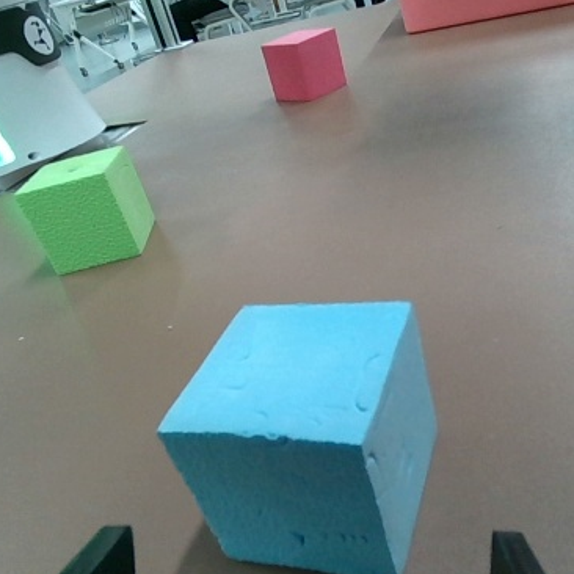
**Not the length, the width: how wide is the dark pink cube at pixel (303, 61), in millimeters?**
84 millimeters

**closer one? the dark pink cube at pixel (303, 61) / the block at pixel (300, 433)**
The block

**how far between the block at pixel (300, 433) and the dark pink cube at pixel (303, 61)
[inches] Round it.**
23 inches

